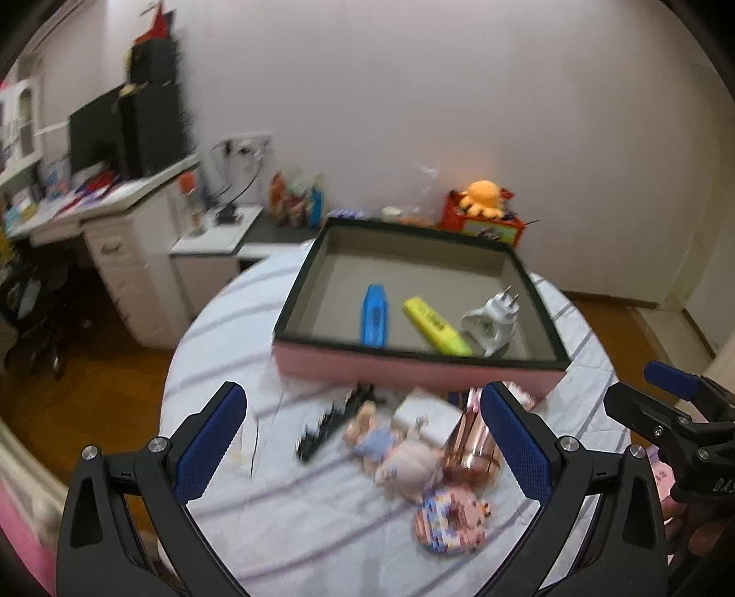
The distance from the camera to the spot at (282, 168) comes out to 1.113 metres.
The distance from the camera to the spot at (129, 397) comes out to 0.880 metres.
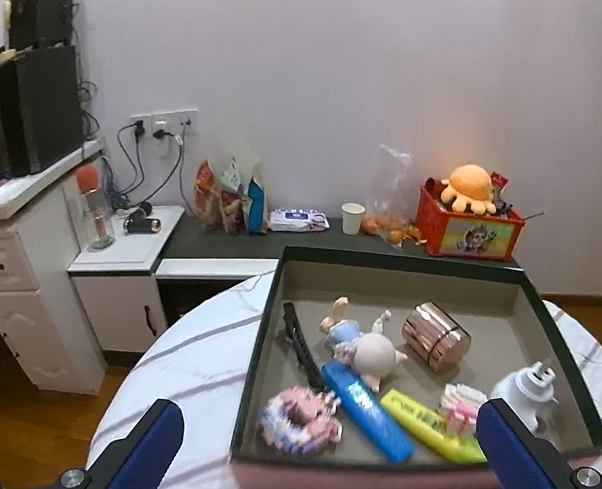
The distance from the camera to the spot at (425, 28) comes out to 0.946 metres.
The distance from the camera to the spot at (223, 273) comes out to 0.973 metres.
